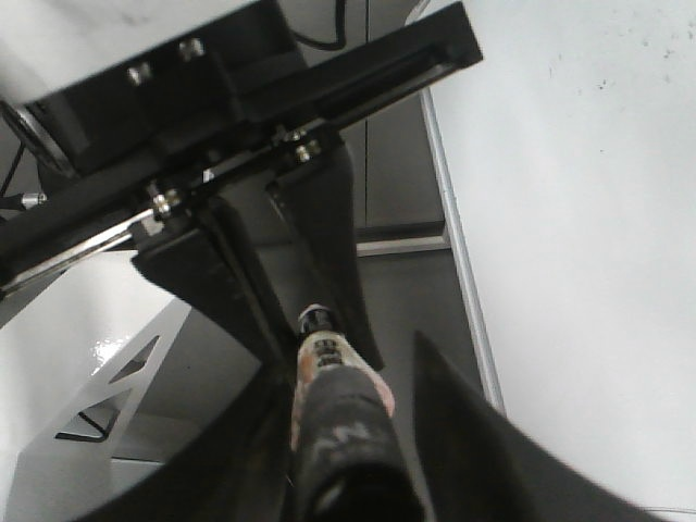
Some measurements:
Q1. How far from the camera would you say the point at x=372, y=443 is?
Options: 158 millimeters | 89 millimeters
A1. 89 millimeters

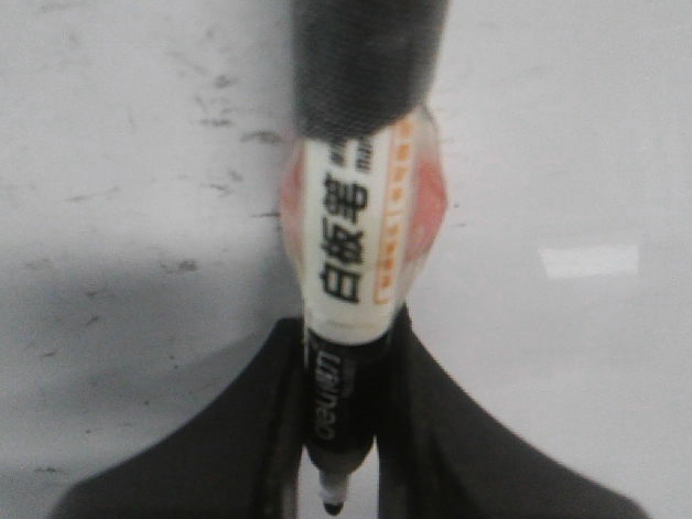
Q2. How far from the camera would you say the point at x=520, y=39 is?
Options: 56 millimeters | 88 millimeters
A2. 88 millimeters

